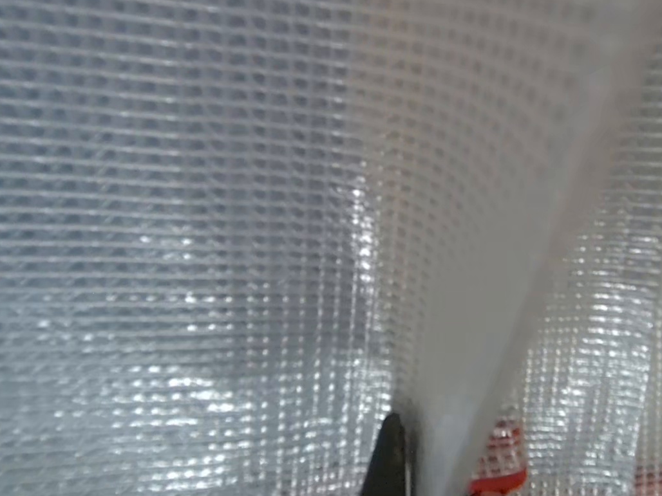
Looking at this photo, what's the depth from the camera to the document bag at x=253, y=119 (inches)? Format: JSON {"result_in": 2.9}
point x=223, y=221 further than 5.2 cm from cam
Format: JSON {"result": true}
